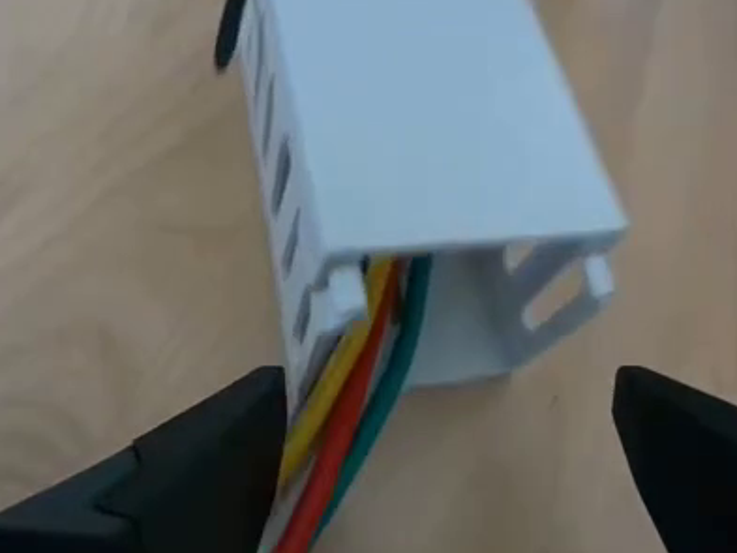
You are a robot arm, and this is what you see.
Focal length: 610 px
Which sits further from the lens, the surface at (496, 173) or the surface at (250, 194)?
The surface at (250, 194) is the farther one.
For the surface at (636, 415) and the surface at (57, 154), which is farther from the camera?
The surface at (57, 154) is more distant.
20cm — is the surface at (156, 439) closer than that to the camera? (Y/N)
Y.
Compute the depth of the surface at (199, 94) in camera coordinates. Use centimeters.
It's 15.8cm away.
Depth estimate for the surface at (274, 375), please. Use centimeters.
Around 10.4cm.
